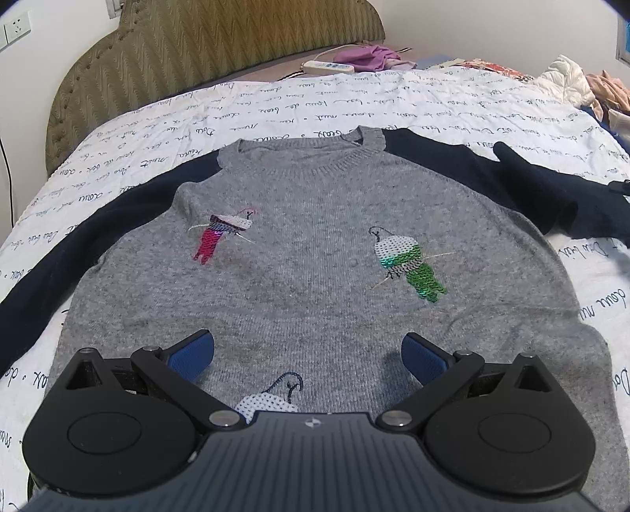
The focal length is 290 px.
what is distance of the spot at [288, 49] to the camera
The depth is 108.8 centimetres.

Range to the sweater at [315, 256]?
It's about 21.4 centimetres away.

Give a pixel on the bed, and its distance along the optical axis in cm.
[354, 98], 46.3 centimetres

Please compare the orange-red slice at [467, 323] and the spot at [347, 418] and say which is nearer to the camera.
This image doesn't seem to have an orange-red slice in it.

